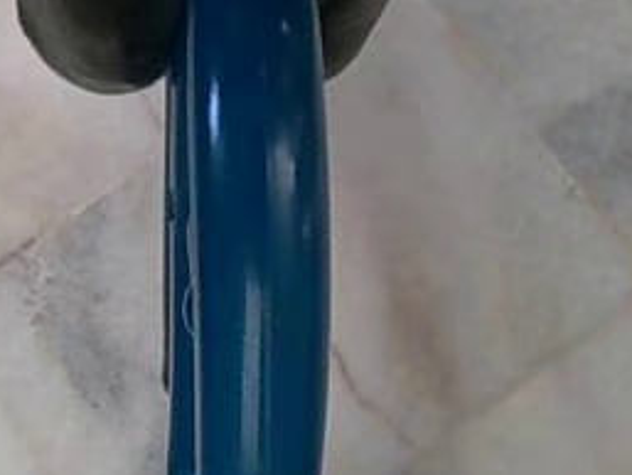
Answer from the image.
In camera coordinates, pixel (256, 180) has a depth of 0.06 m.
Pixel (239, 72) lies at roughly 0.06 m from the camera.
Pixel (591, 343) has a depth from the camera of 0.69 m.
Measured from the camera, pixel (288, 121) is 0.06 m away.
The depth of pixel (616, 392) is 0.70 m.
